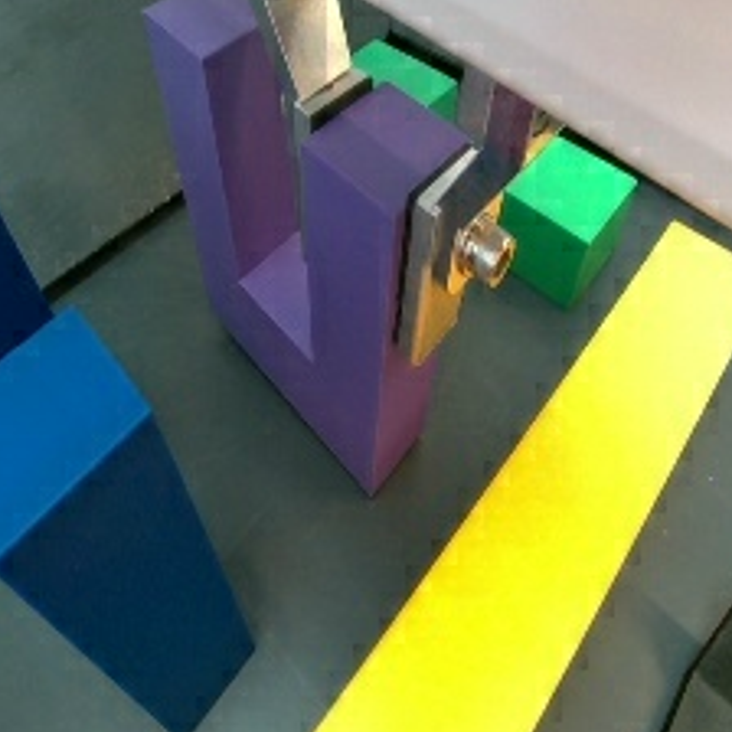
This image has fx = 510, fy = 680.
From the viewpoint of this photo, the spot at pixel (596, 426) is 16 cm away.
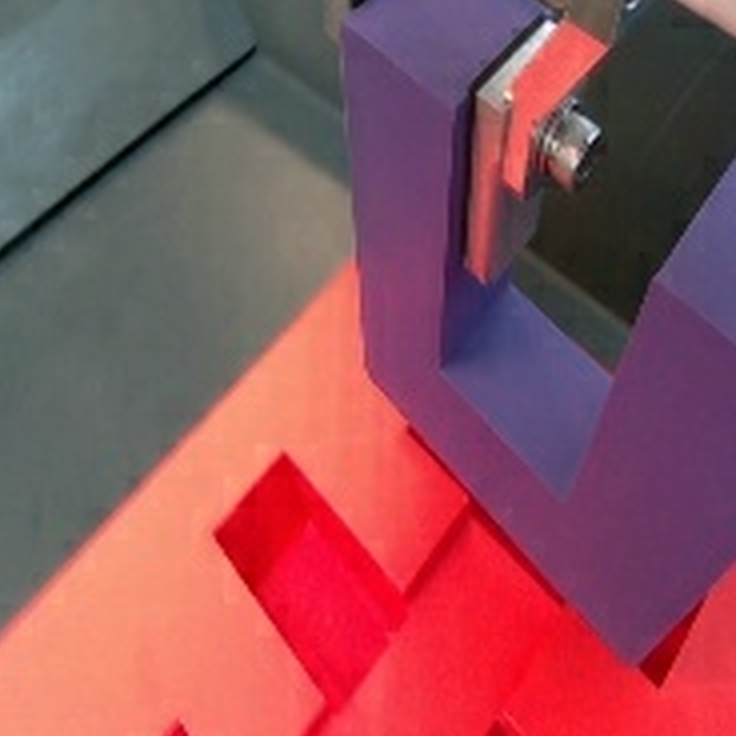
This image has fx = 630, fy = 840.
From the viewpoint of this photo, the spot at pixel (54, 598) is 22 cm away.
